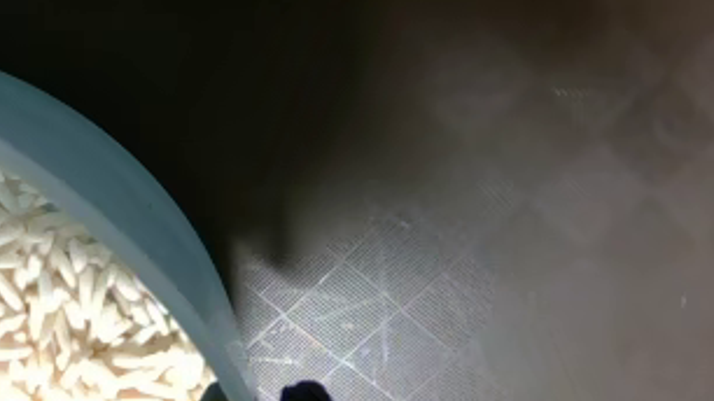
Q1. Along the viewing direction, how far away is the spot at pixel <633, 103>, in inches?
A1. 4.2 in.

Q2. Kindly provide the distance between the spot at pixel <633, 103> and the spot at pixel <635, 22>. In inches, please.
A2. 0.4 in.

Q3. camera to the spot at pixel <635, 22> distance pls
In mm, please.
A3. 102 mm.

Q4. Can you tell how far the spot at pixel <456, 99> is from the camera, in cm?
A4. 10.3 cm.

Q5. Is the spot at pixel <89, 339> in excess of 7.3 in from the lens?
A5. No.

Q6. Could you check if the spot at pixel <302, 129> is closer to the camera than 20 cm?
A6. Yes.

